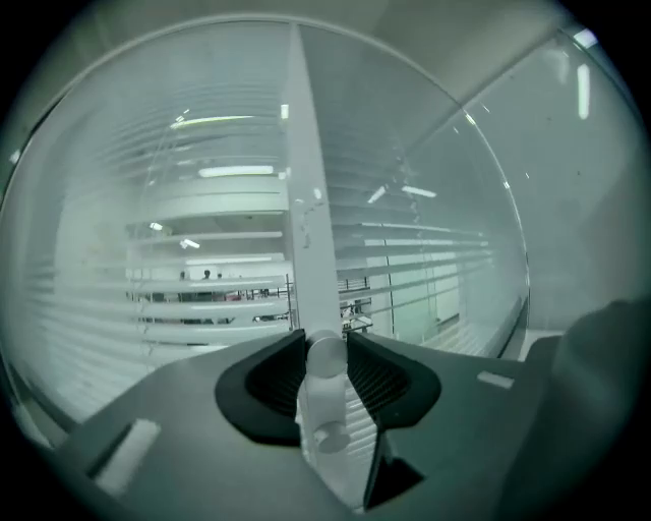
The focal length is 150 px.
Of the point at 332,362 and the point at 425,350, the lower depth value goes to the point at 425,350.
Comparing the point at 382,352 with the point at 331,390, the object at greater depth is the point at 331,390.
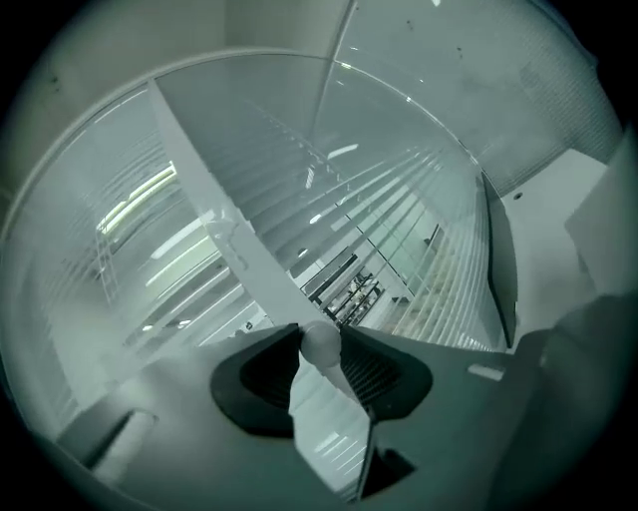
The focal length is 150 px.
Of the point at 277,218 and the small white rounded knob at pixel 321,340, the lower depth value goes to the small white rounded knob at pixel 321,340.
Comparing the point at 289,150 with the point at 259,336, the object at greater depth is the point at 289,150.
